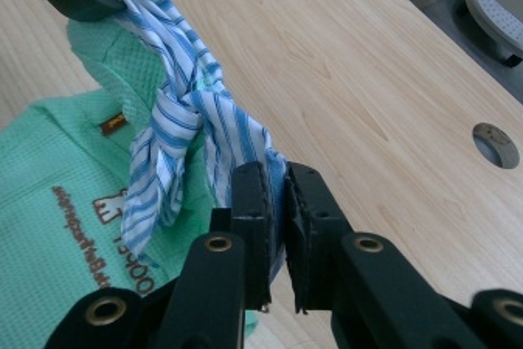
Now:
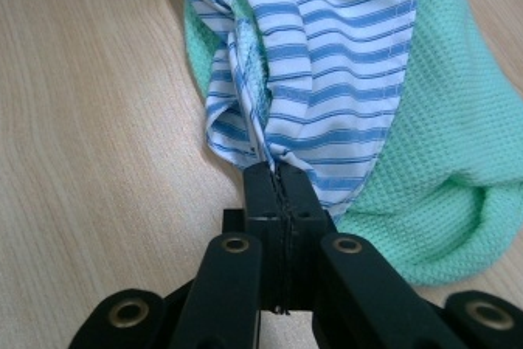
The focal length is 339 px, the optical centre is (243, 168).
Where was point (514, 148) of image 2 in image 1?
hidden
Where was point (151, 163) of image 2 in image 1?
out of view
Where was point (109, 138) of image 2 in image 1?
out of view
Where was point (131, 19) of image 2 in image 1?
out of view
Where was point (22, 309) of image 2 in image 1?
out of view
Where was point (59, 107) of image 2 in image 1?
out of view
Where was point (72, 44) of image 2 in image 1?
out of view
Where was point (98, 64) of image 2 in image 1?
out of view
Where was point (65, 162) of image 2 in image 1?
out of view
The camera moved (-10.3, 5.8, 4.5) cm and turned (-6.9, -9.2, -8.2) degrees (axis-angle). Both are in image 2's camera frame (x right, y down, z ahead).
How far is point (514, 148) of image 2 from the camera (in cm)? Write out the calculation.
Match in image 1: hidden, so can't triangulate
Depth by eye ≈ 13.0 cm
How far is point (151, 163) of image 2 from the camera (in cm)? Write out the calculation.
Match in image 1: out of view, so can't triangulate
Depth by eye ≈ 12.0 cm
